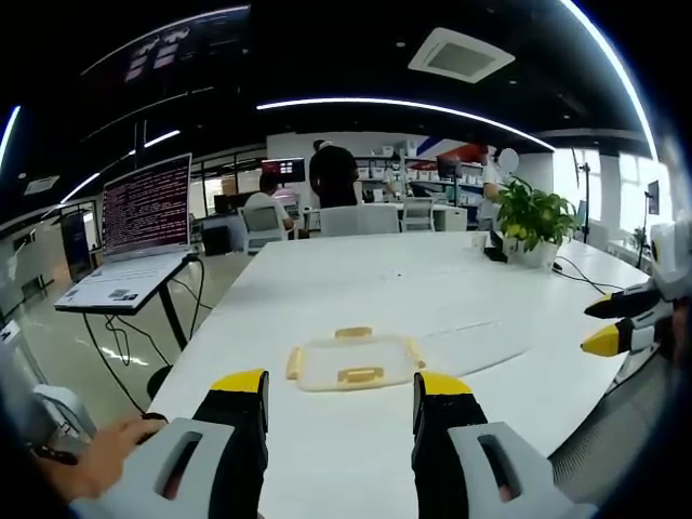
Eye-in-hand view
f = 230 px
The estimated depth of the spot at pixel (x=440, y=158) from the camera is 3.958 m.
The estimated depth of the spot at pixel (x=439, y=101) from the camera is 3.333 m.
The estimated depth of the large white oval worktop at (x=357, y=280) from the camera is 0.641 m.
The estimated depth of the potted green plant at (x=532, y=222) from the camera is 0.599 m.
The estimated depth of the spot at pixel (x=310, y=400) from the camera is 0.262 m.
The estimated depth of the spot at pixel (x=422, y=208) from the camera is 3.158 m.
